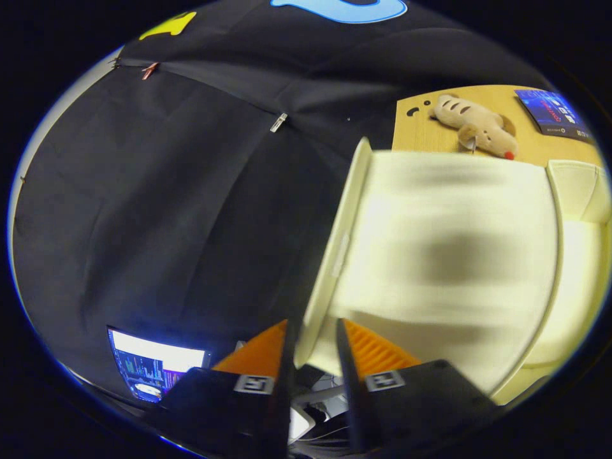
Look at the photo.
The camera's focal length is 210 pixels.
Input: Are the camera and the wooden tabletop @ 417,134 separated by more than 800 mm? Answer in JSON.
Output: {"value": false}
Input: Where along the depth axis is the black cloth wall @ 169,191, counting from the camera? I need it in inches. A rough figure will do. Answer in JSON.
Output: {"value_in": 22}
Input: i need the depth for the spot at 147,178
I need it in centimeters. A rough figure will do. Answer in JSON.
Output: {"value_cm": 51}
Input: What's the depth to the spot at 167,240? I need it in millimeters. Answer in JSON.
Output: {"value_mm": 553}
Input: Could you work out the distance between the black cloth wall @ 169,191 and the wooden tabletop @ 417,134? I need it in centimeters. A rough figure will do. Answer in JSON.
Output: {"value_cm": 76}
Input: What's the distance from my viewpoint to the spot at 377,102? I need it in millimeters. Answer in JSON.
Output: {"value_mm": 631}
